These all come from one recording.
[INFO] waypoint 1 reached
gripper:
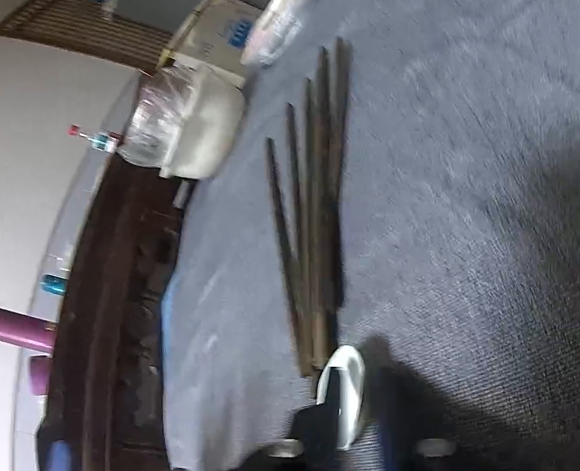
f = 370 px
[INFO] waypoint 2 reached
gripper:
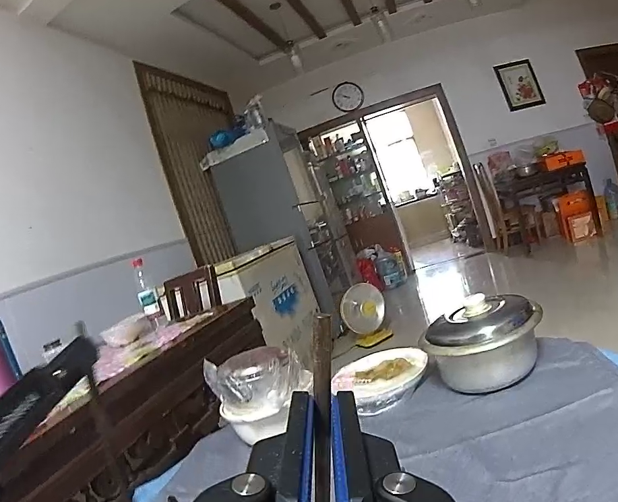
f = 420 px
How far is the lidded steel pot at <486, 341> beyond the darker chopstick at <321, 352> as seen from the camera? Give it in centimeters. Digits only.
44.7

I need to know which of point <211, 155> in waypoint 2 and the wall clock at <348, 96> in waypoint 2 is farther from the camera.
wall clock at <348, 96> in waypoint 2

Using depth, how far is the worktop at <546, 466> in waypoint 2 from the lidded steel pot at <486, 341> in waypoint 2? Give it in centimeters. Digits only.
23.0

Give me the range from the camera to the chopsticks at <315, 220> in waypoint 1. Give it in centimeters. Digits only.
19.6

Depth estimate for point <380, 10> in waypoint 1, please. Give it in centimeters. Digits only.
22.8

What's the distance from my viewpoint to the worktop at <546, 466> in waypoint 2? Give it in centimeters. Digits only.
37.5

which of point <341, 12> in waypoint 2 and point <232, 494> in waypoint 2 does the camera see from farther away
point <341, 12> in waypoint 2

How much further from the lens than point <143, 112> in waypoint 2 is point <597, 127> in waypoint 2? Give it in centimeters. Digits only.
114.9

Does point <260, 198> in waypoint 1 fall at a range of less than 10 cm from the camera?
No.

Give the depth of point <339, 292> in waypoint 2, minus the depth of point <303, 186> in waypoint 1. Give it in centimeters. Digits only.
318.7

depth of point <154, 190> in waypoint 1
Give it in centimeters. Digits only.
71.7

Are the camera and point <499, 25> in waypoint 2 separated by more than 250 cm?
Yes.

